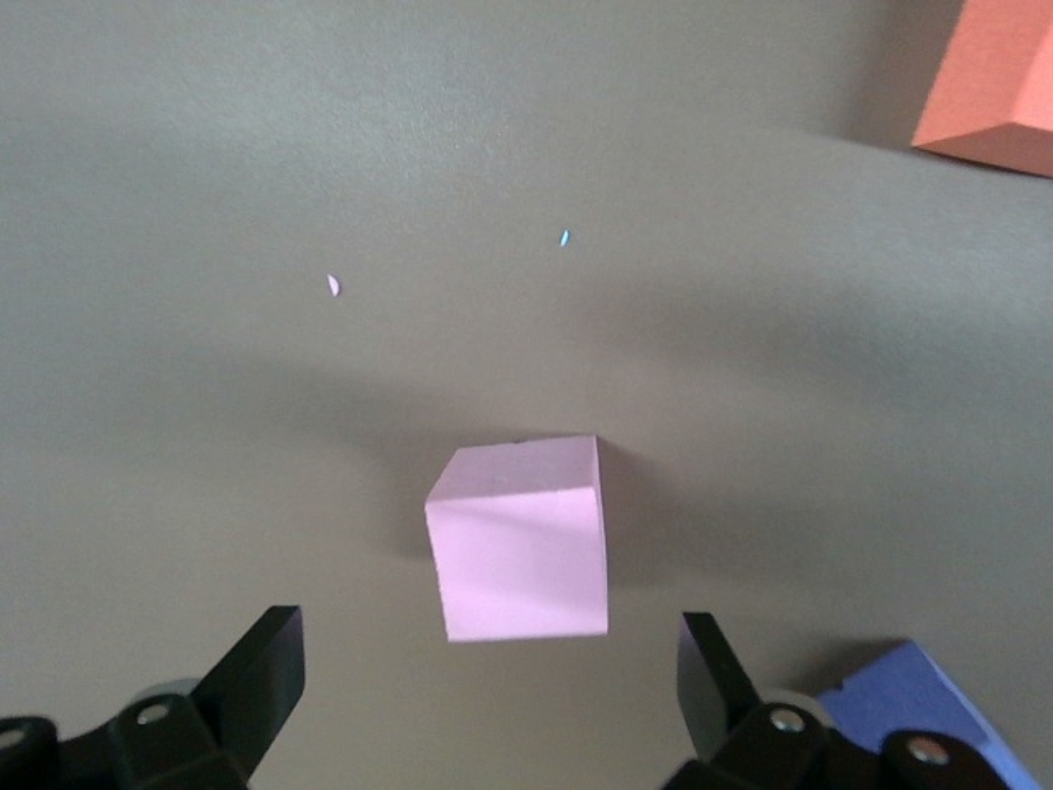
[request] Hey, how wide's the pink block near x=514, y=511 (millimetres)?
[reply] 63
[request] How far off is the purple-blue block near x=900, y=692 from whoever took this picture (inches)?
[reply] 11.1
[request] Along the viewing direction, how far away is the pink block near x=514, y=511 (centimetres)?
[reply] 23.0
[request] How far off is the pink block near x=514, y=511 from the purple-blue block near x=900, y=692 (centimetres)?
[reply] 20.0
